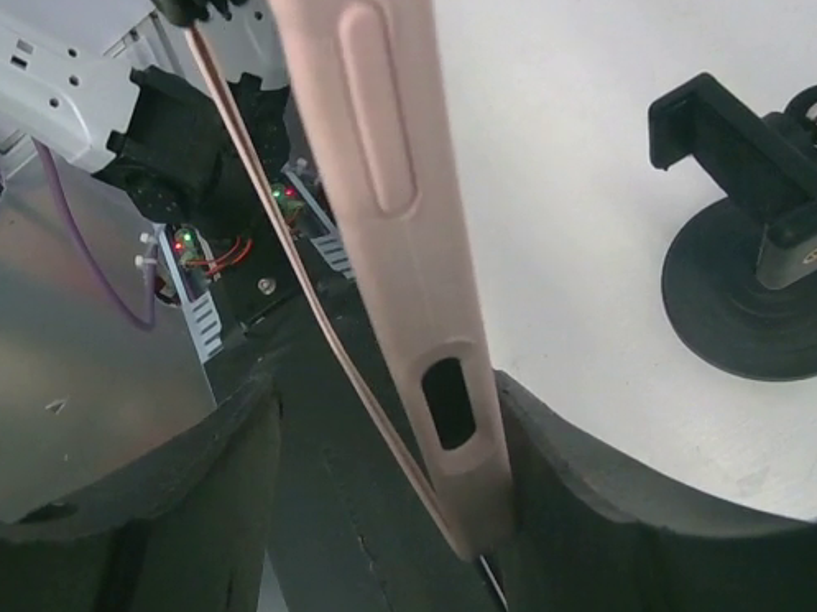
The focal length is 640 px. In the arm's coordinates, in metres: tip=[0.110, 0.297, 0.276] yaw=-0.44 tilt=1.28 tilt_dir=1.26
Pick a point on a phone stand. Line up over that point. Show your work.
Phone stand: at (778, 268)
Going straight down, the gripper lands at: (564, 489)
Offset right in the image ≈ 0.102 m
Offset up in the image ≈ 0.051 m
Image right, in the arm's axes = (cos(yaw), sin(yaw)) = (cos(-0.44), sin(-0.44)) = (0.905, -0.426)
Image up, in the arm's axes = (-sin(yaw), cos(yaw)) = (0.426, 0.905)
Move = offset right × image right + offset up × image up = 0.102 × (0.905, -0.426) + 0.051 × (0.426, 0.905) = (0.114, 0.003) m
Target = tip + move = (0.110, 0.297) + (0.114, 0.003) = (0.224, 0.300) m
Length of the move = √(0.114² + 0.003²) = 0.114 m
Lined up to begin with (within 0.02 m)? 0.114 ≥ 0.02, so no
